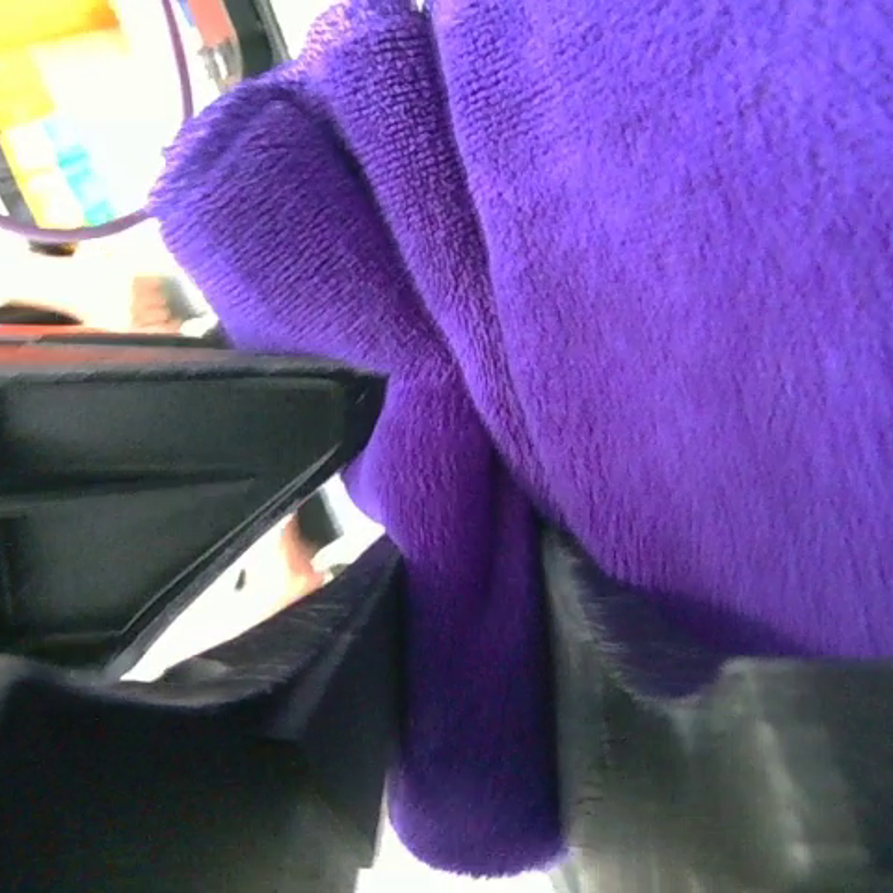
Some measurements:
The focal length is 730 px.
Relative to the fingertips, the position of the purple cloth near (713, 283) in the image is higher.
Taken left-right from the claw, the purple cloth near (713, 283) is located 1.1 inches to the right.
